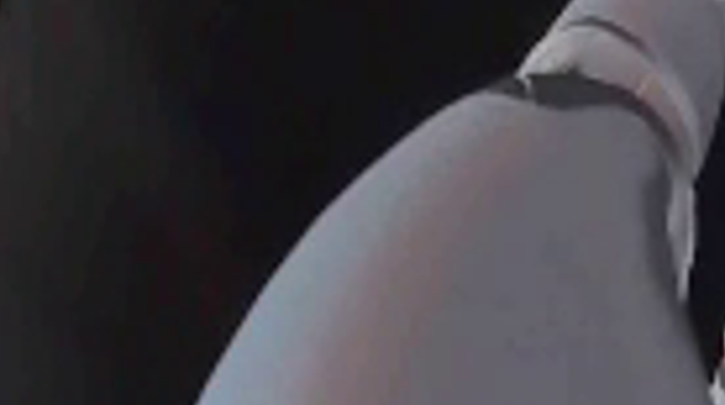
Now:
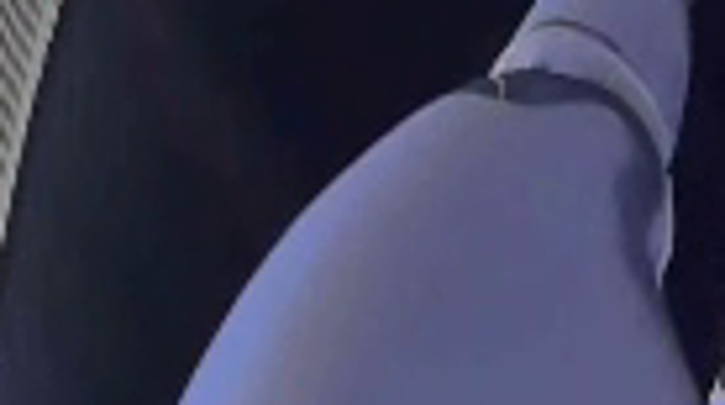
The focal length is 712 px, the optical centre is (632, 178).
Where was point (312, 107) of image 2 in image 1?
[248, 131]
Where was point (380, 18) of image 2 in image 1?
[322, 49]
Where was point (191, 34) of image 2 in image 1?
[127, 54]
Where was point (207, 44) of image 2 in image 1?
[143, 65]
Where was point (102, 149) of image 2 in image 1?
[25, 163]
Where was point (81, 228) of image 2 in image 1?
out of view
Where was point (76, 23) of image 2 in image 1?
[5, 37]
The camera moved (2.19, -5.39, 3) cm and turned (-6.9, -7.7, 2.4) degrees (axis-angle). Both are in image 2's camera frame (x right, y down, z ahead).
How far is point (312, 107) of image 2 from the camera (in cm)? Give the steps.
Match in image 1: (248, 131)
Lens distortion: too large to triangulate
Depth by eye ≈ 73.9 cm
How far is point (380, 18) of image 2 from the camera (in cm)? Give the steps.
Match in image 1: (322, 49)
Lens distortion: too large to triangulate
Depth by eye ≈ 72.0 cm
